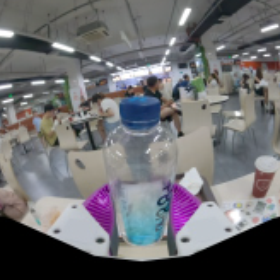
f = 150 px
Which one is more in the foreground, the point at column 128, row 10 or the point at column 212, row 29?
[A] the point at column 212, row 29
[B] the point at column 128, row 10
[B] the point at column 128, row 10
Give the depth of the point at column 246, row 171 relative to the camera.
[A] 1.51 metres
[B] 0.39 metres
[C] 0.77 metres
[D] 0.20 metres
[A] 1.51 metres
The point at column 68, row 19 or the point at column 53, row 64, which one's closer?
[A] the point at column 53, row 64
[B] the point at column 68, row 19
[B] the point at column 68, row 19
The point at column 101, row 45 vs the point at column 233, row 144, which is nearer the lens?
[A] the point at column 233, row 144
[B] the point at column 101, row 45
[A] the point at column 233, row 144
